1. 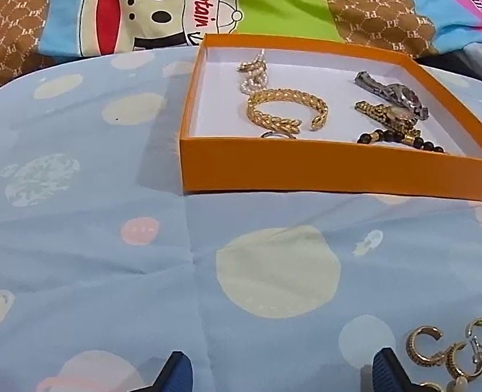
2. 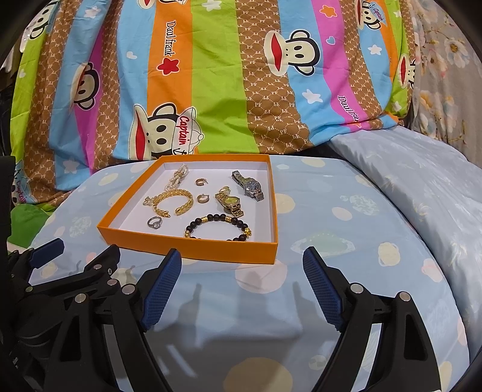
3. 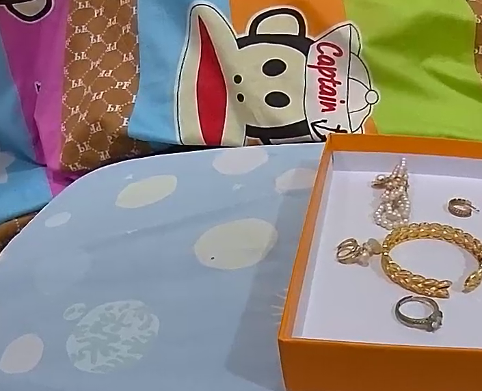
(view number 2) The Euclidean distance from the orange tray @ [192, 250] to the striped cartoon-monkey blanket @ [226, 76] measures 48.9 cm.
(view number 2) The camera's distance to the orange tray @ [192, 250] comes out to 17.2 cm.
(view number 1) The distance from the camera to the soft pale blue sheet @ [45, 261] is 15.6 cm.
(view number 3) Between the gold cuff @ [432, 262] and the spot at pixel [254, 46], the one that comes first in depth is the gold cuff @ [432, 262].
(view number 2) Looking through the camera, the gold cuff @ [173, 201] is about 26.6 cm away.
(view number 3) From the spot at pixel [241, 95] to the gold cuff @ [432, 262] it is 28.4 cm.
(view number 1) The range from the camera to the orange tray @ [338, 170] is 18.4 cm.
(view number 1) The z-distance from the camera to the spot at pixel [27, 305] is 13.7 cm.
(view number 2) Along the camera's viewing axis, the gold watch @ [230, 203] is 23.7 cm out.
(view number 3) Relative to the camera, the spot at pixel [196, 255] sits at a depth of 25.0 cm.
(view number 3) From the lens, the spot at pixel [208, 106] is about 45.4 cm away.
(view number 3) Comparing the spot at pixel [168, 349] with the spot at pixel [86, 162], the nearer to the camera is the spot at pixel [168, 349].
